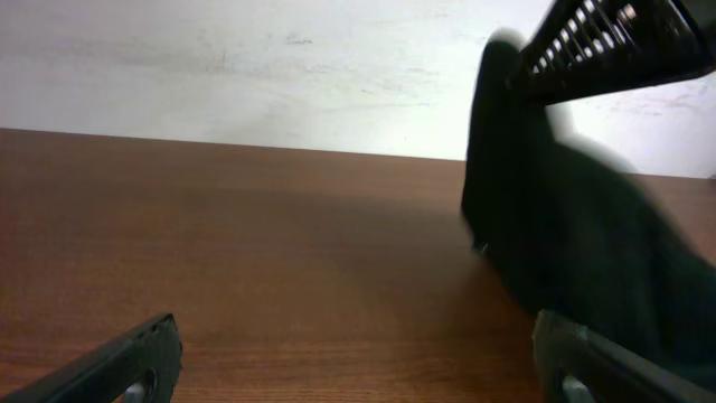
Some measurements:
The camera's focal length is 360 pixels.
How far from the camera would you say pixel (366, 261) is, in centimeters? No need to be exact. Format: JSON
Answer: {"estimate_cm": 39}
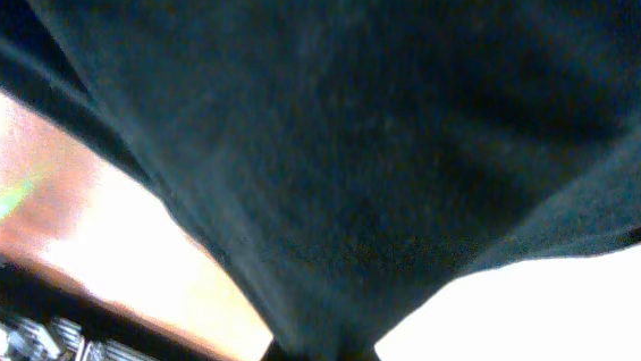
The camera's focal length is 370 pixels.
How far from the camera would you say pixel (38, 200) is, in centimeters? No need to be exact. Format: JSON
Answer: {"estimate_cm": 20}
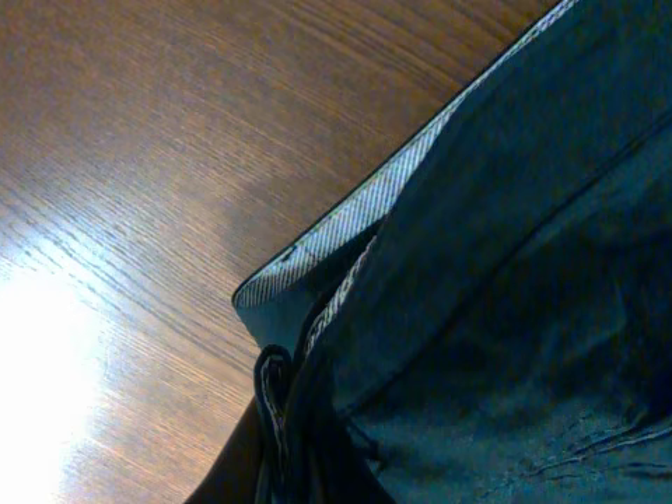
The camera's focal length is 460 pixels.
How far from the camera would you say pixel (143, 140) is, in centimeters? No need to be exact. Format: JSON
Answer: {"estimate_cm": 20}
